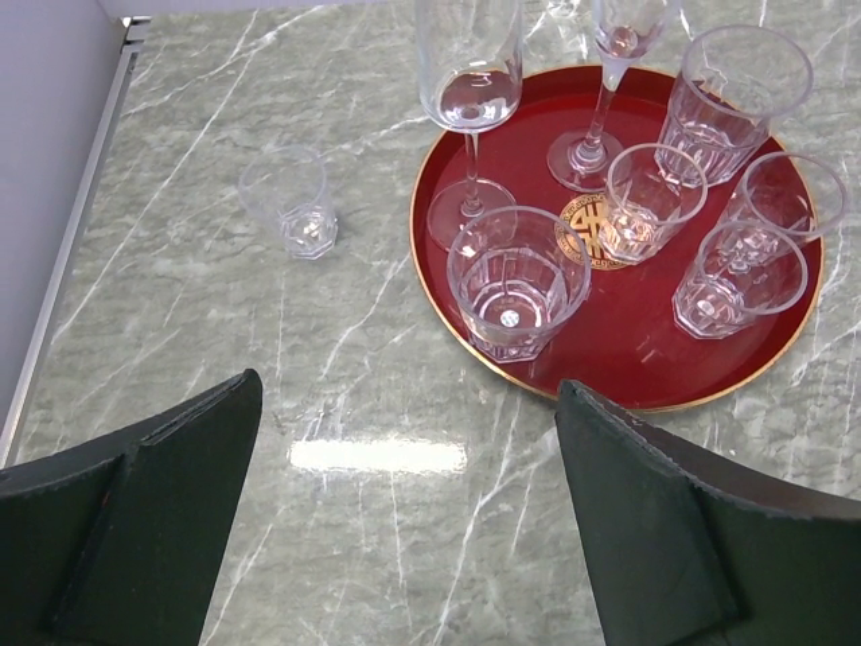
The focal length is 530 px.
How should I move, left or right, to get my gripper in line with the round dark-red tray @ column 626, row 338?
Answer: Right!
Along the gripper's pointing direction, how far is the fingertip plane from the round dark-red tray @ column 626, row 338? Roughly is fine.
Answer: 6 inches.
